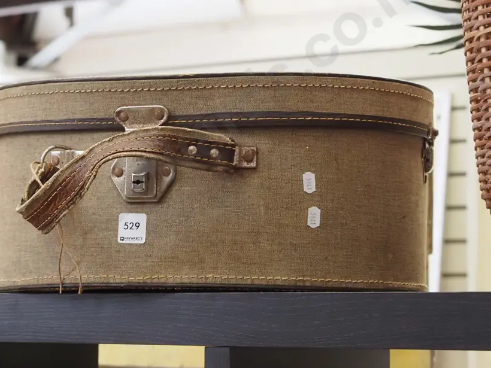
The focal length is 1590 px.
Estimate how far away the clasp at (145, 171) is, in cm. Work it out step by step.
Edge pixels: (142, 105), (142, 202)
Physical size ~ 8.8 cm
Apparent size = 202 - 105 = 97 px
Depth = focal length * physical size / apparent size = 1590 * 8.8 / 97 = 144.2 cm
